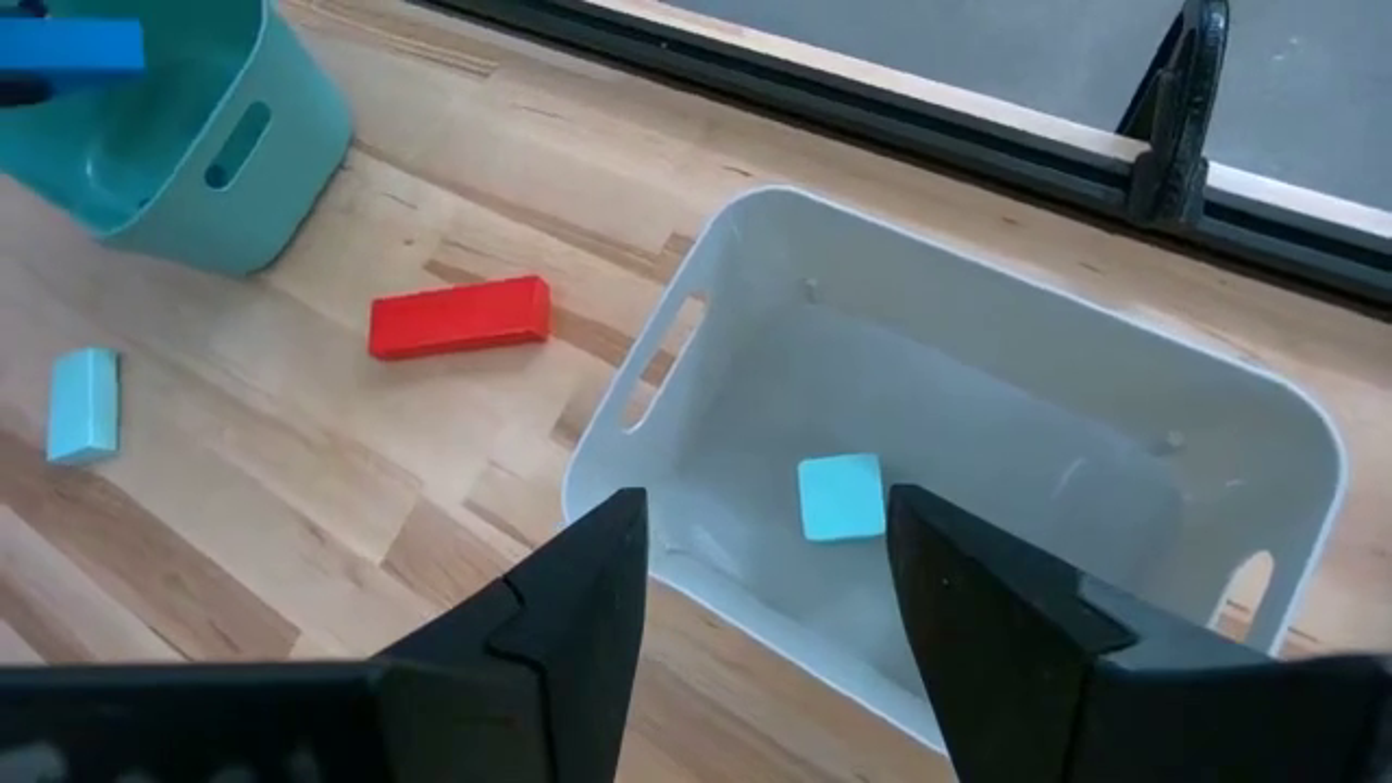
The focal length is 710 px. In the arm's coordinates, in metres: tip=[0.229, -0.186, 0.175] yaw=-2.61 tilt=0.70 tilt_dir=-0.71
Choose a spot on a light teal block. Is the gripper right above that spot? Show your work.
Light teal block: at (840, 499)
Where the gripper would land: (859, 573)
Error right in the picture ≈ -0.004 m
Error up in the picture ≈ 0.025 m
Picture right, in the arm's axes = (cos(yaw), sin(yaw)) = (cos(-2.61), sin(-2.61)) = (-0.862, -0.507)
Picture up, in the arm's axes = (-sin(yaw), cos(yaw)) = (0.507, -0.862)
Move = error right · picture right + error up · picture up = -0.004 · (-0.862, -0.507) + 0.025 · (0.507, -0.862) = (0.016, -0.020) m
Target = tip + move = (0.229, -0.186) + (0.016, -0.020) = (0.245, -0.206) m
Length of the move = √(0.016² + (-0.020)²) = 0.026 m
Lined up (within 0.02 m)? 0.026 ≥ 0.02, so no
